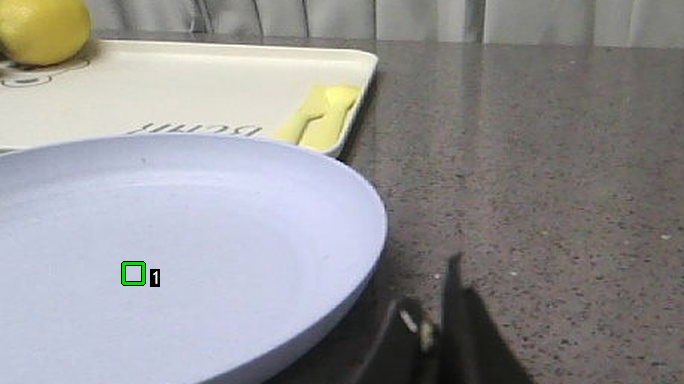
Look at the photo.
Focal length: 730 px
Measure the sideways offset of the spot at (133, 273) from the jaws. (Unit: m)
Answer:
left: 0.13 m
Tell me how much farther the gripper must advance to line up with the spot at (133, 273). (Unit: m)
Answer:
0.18 m
